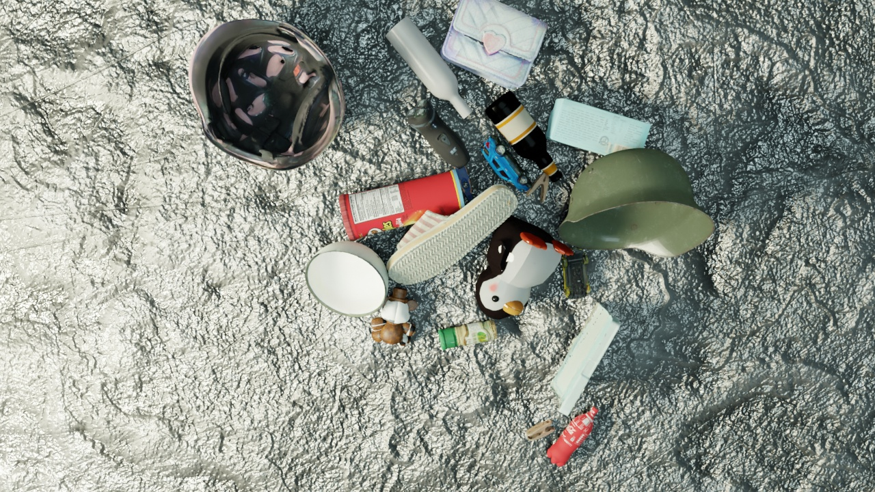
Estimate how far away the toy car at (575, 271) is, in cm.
120.0
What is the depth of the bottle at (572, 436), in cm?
126.6
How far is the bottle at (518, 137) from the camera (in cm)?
112.9
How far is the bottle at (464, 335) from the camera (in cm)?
121.1
